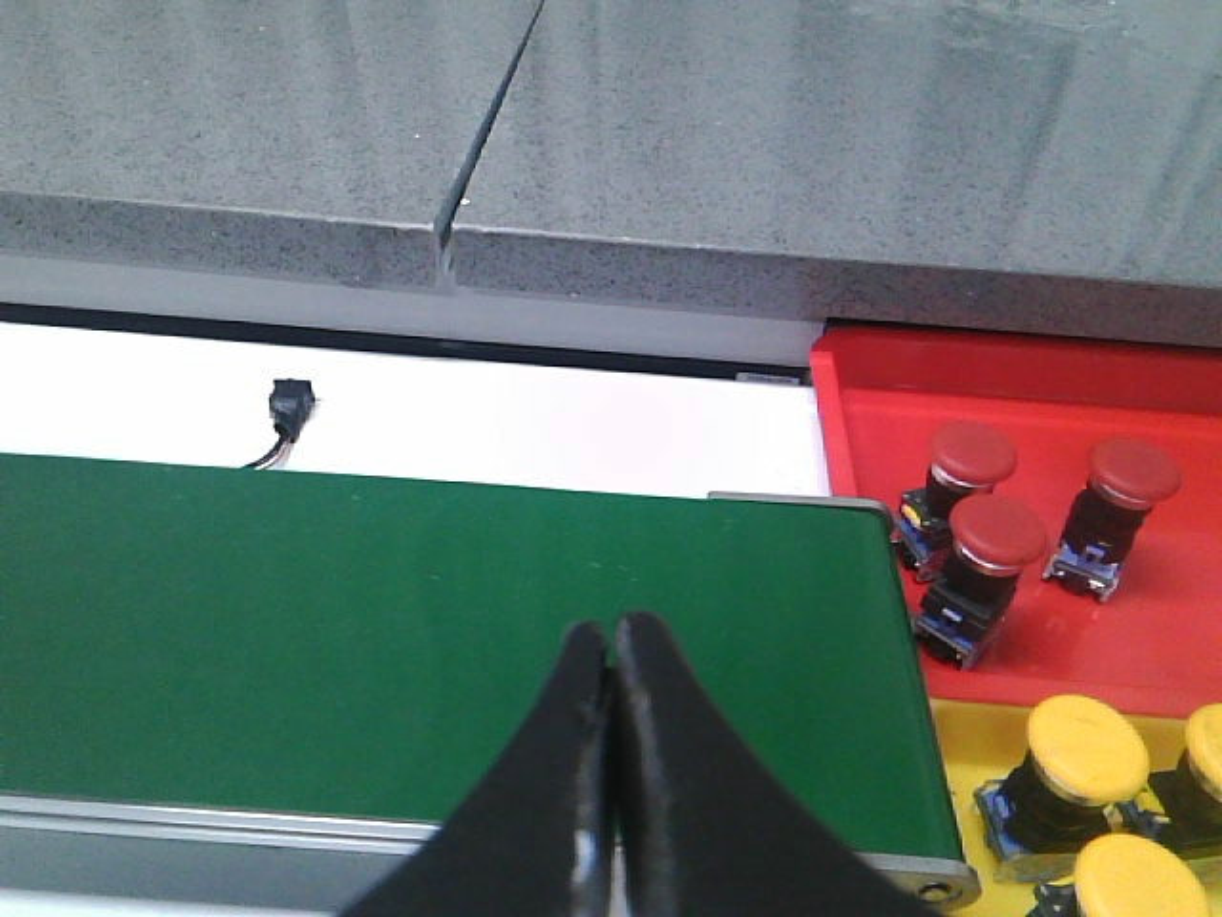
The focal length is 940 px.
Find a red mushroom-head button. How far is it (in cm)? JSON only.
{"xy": [1135, 476], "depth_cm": 41.4}
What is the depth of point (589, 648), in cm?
10.5
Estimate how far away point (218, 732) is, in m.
0.313
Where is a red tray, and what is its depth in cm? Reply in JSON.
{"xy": [1142, 650], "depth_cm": 43.3}
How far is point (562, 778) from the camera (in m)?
0.079
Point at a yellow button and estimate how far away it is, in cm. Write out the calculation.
Position in the image: (1093, 759)
Endpoints: (1032, 750), (1146, 750)
Size in pixels = 1146 - 1032 = 114 px
Actual size ≈ 3.7 cm
Depth = focal length × actual size / size in pixels = 940 × 3.7 / 114 = 30.5 cm
